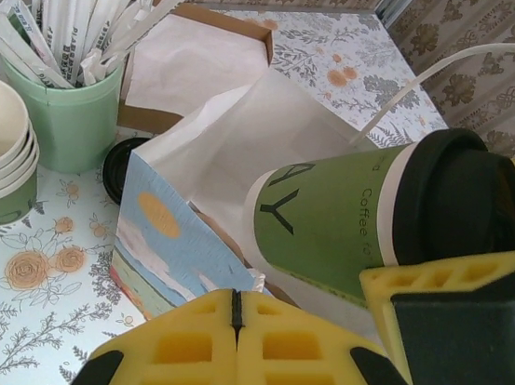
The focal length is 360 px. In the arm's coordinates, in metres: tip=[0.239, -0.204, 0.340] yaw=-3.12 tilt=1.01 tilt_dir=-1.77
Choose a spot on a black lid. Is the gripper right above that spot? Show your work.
Black lid: at (459, 194)
Where the gripper would land: (126, 363)
Offset right in the picture: about 0.082 m
Offset up in the picture: about 0.041 m
Picture right, in the arm's axes = (cos(yaw), sin(yaw)) = (cos(-3.12), sin(-3.12)) = (-1.000, -0.022)
Picture up, in the arm's axes = (-sin(yaw), cos(yaw)) = (0.022, -1.000)
Move = offset right * picture right + offset up * picture up = 0.082 * (-1.000, -0.022) + 0.041 * (0.022, -1.000) = (-0.081, -0.043) m
New position = tip + move = (0.239, -0.204) + (-0.081, -0.043) = (0.158, -0.247) m
Length of the move = sqrt((-0.081)^2 + (-0.043)^2) = 0.092 m
Lined up (within 0.02 m)? 0.092 >= 0.02, so no
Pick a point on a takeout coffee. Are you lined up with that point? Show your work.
Takeout coffee: at (329, 222)
Where the gripper would land: (126, 363)
Offset right in the picture: about 0.055 m
Offset up in the picture: about 0.044 m
Picture right, in the arm's axes = (cos(yaw), sin(yaw)) = (cos(-3.12), sin(-3.12)) = (-1.000, -0.022)
Picture up, in the arm's axes = (-sin(yaw), cos(yaw)) = (0.022, -1.000)
Move = offset right * picture right + offset up * picture up = 0.055 * (-1.000, -0.022) + 0.044 * (0.022, -1.000) = (-0.054, -0.045) m
New position = tip + move = (0.239, -0.204) + (-0.054, -0.045) = (0.185, -0.249) m
Length of the move = sqrt((-0.054)^2 + (-0.045)^2) = 0.070 m
Lined up (within 0.02 m)? 0.070 >= 0.02, so no
